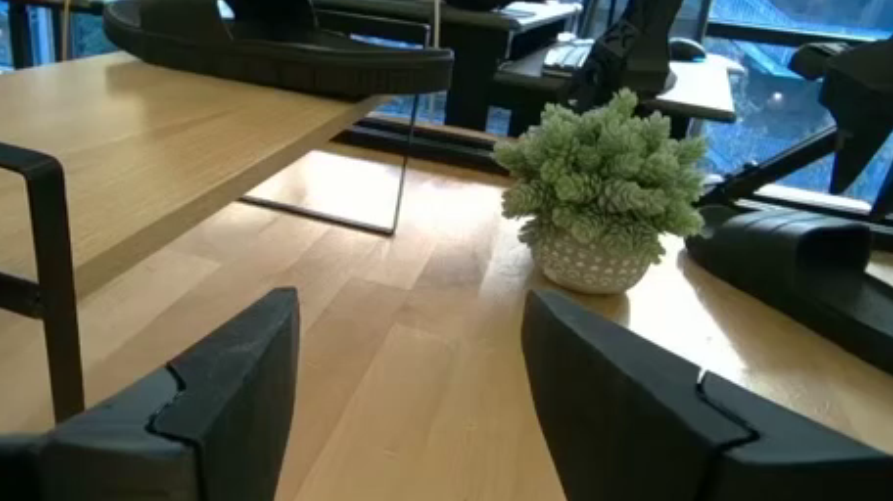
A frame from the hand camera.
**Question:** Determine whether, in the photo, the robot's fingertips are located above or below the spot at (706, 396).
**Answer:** The robot's fingertips appear above the spot at (706, 396) in the photo.

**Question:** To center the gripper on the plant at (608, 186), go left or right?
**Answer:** From what I can see, right.

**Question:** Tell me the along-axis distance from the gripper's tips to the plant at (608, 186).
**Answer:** Something like 0.319 m.

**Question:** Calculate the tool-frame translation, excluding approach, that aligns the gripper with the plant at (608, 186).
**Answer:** Shift 0.161 m to the right and 0.079 m down.

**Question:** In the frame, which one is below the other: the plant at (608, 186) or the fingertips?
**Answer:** The fingertips appear below the plant at (608, 186) in the frame.

